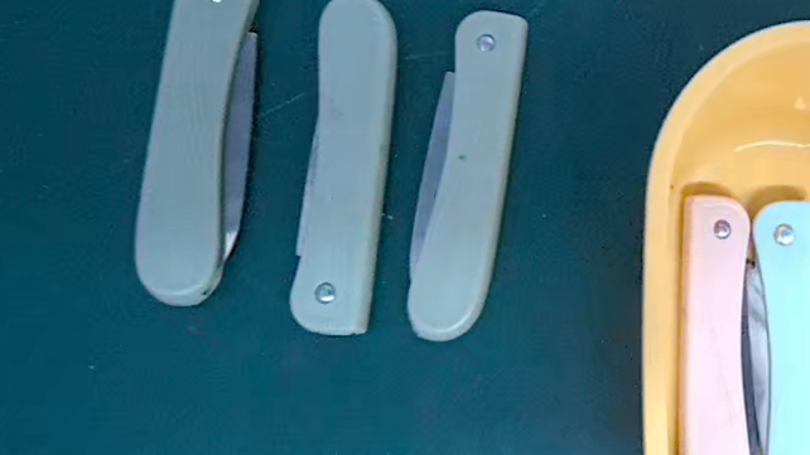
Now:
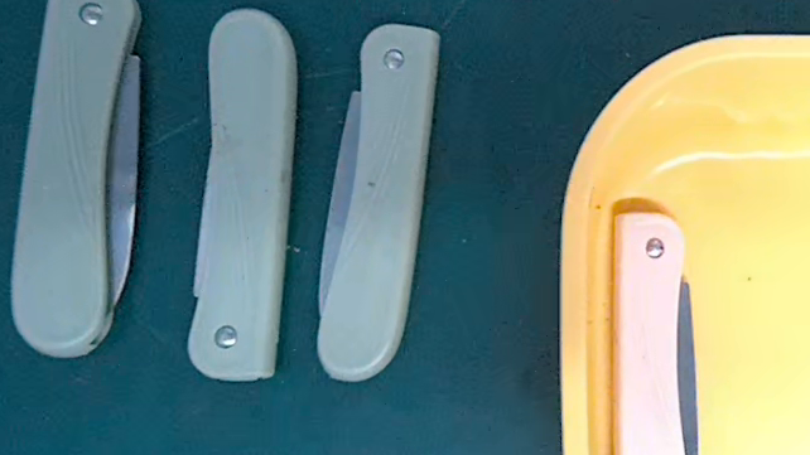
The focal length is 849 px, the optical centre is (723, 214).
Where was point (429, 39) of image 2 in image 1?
[518, 26]
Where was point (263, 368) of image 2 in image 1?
[357, 324]
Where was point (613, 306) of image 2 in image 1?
[685, 282]
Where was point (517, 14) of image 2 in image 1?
[601, 6]
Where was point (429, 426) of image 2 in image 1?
[507, 389]
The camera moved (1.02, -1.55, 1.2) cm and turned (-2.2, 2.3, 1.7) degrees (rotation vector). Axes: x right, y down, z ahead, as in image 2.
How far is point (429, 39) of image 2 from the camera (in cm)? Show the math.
Same point in image 1: (518, 26)
Lens distortion: small, but non-square pixels can throw off triangulation
Estimated depth ≈ 25.9 cm
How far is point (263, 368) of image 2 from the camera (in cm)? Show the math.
Same point in image 1: (357, 324)
Lens distortion: small, but non-square pixels can throw off triangulation
Estimated depth ≈ 23.7 cm
